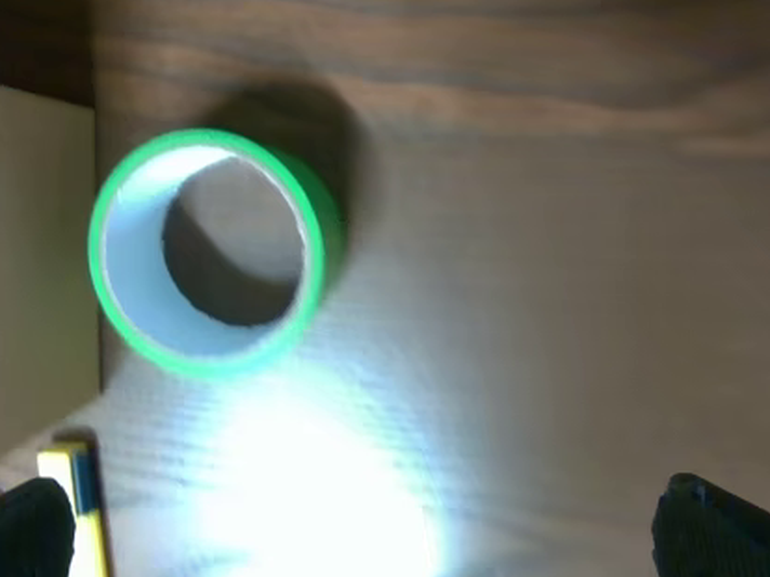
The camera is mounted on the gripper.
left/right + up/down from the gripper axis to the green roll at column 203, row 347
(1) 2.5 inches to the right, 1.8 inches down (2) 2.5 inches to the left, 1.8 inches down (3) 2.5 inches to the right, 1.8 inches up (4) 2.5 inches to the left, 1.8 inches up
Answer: (2)
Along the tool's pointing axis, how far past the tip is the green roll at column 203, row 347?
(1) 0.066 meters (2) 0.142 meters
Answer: (2)
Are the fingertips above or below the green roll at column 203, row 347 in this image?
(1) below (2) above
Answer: (1)
